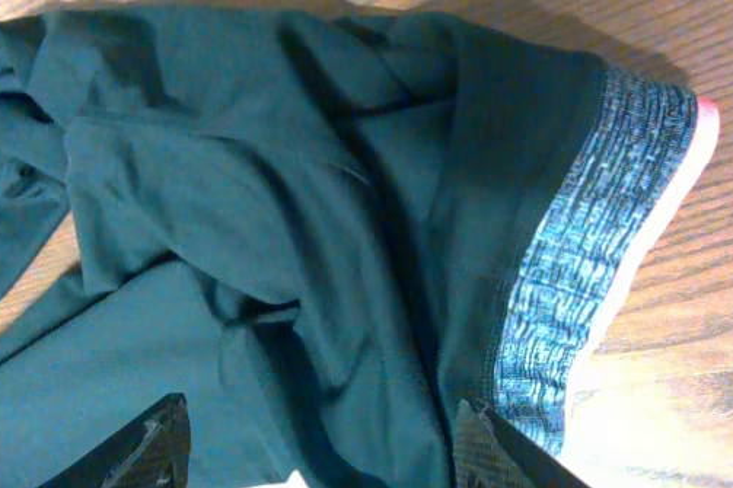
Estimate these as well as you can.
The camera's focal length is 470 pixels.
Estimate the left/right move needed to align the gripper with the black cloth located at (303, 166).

Left: 0.009 meters.

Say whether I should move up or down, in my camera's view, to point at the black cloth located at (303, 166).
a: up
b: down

a

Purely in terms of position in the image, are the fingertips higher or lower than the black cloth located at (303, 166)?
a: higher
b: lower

b

